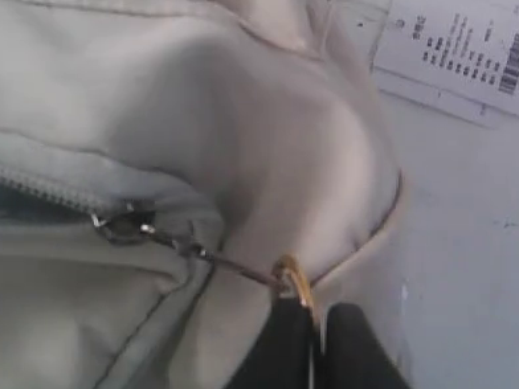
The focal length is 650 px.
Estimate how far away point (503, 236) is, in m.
0.33
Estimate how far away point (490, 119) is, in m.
0.33
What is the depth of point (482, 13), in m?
0.33
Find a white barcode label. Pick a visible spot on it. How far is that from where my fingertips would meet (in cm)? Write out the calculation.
Where the fingertips would meet: pixel (316, 355), depth ≈ 12.0 cm
White barcode label: pixel (448, 40), depth ≈ 32.6 cm
Ahead = object depth - fingertip depth = 32.6 - 12.0 = 20.6 cm
Right of the fingertips ≈ 6.5 cm
Down from the fingertips ≈ -10.3 cm
Straight-line distance = sqrt(ahead^2 + right^2 + down^2) = sqrt(20.6^2 + 6.5^2 + (-10.3)^2) = 23.9 cm
